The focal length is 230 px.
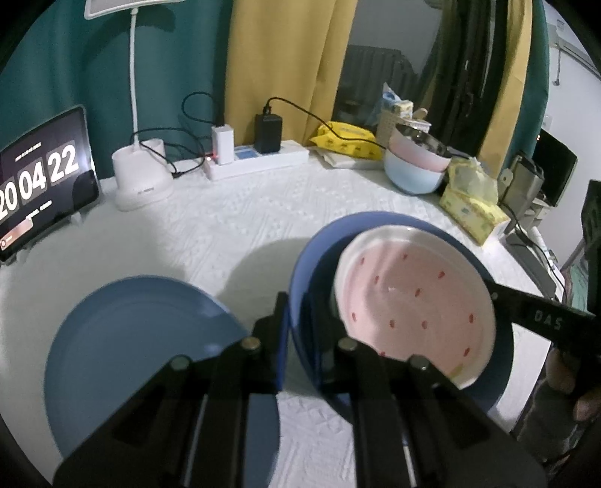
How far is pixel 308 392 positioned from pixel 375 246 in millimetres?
121

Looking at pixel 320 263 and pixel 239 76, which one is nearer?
pixel 320 263

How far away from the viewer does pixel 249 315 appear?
191 mm

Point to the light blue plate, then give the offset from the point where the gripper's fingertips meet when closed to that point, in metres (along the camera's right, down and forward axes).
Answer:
[124, 338], offset (-0.141, 0.044, 0.005)

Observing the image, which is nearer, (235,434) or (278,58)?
(235,434)

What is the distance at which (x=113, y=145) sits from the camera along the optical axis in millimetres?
275

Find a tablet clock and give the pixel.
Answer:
[41, 176]

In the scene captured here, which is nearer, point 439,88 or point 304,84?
point 304,84

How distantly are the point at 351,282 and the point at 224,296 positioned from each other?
0.392ft

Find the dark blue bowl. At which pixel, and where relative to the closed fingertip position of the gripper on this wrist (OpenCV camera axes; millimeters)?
[312, 255], offset (8, -27, 6)

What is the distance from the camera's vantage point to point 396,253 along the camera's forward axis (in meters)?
0.165

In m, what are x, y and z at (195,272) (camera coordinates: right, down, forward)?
(-0.105, 0.031, 0.216)

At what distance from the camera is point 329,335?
8.6 cm

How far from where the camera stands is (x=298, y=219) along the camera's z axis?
0.970ft

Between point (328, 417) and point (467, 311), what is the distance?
5.07 inches

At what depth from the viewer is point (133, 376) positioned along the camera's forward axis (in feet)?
0.397

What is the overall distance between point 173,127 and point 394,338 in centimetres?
43.7

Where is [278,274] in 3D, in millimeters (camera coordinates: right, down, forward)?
(-21, 32, 229)

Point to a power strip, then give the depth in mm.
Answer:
[259,160], 370 mm

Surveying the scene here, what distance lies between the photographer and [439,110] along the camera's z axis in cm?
83.9

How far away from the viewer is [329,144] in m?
0.408
